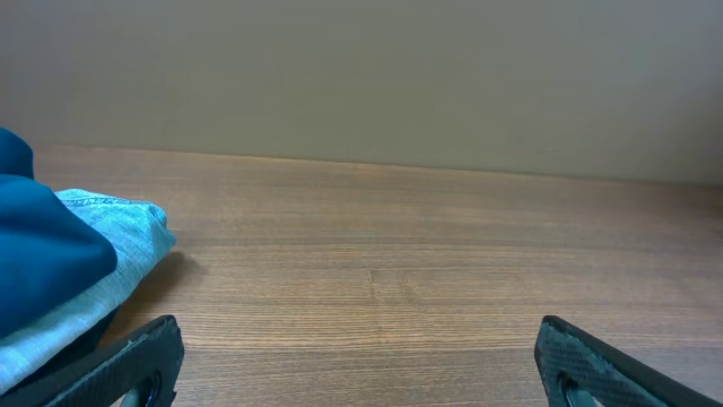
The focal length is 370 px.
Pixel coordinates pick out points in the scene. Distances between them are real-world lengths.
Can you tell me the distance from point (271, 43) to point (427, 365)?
45.3 centimetres

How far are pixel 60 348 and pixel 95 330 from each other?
0.038 m

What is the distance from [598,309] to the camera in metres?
0.376

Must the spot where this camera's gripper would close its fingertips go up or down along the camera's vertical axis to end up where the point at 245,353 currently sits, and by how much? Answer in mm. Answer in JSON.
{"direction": "down", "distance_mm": 81}

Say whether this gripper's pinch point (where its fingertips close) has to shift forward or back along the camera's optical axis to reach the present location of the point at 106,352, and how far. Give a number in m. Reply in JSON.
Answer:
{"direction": "back", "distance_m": 0.024}

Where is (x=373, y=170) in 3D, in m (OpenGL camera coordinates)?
(0.017, 0.057, -0.607)

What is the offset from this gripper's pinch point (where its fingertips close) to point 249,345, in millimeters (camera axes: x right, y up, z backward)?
(-88, -77, -192)

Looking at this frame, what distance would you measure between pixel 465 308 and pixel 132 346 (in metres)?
0.323

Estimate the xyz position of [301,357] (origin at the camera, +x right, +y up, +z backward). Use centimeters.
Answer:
(-4.8, -11.9, -28.4)

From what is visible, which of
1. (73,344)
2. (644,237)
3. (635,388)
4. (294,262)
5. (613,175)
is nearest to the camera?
(635,388)

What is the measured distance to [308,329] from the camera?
30.9 centimetres

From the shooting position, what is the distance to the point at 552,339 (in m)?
0.088

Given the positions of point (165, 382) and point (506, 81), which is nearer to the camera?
point (165, 382)

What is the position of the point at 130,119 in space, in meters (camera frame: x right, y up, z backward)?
(-0.347, 0.127, -0.543)

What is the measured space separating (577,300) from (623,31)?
0.441m

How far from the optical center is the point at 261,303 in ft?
1.074

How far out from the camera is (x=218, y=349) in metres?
0.281

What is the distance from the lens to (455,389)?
27.6cm

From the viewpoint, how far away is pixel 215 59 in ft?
1.684

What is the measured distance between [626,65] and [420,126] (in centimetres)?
34.5

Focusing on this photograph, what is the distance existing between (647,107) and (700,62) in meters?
0.095

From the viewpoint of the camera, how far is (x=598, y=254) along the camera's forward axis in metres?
0.467

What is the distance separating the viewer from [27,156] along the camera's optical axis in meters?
0.313

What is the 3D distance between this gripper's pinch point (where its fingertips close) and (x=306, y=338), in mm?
224

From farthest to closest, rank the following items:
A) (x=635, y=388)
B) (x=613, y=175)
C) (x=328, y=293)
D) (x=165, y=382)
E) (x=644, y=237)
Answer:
1. (x=613, y=175)
2. (x=644, y=237)
3. (x=328, y=293)
4. (x=165, y=382)
5. (x=635, y=388)

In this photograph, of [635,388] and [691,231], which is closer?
[635,388]

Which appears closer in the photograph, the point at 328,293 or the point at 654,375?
the point at 654,375
